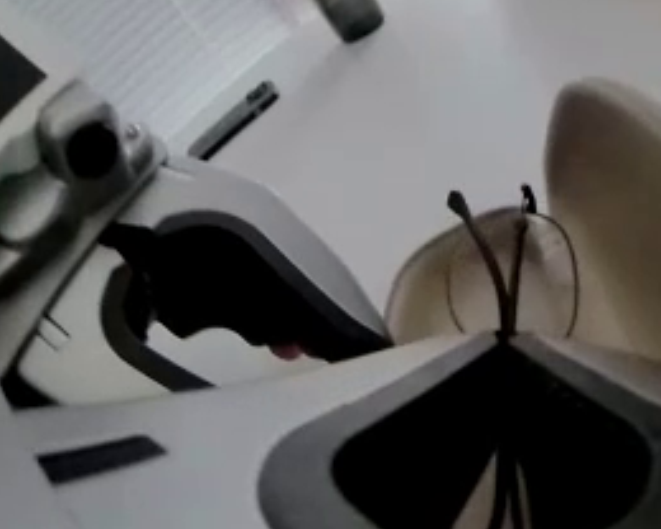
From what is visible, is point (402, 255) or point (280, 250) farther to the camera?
point (402, 255)

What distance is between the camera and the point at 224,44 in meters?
0.660

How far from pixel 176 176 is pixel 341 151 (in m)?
0.180

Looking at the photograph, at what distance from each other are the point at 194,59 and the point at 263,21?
140mm

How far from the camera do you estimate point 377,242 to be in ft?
0.793

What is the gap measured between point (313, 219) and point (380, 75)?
0.548 feet

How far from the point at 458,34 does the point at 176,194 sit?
0.960 feet

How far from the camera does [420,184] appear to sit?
24.1cm

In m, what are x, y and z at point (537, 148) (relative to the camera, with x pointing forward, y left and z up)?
(0.191, -0.115, 0.063)

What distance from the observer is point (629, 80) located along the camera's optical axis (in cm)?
16.3

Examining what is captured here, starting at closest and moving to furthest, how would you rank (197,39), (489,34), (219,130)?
(489,34)
(219,130)
(197,39)

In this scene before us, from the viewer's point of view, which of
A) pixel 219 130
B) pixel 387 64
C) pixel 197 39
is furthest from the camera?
pixel 197 39

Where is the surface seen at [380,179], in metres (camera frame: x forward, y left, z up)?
(0.270, -0.032, 0.058)

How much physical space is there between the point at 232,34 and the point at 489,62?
0.557 meters

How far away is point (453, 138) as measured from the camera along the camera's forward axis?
9.51 inches

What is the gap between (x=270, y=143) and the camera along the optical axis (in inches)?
16.19

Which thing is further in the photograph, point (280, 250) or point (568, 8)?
point (568, 8)

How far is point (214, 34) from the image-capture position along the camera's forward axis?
0.645 metres

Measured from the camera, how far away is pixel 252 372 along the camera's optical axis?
26.3cm

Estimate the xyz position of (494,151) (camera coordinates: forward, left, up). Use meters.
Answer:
(0.212, -0.096, 0.066)

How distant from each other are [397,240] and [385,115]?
13.0 centimetres

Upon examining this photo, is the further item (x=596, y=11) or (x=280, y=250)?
(x=596, y=11)

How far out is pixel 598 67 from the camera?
0.599 feet
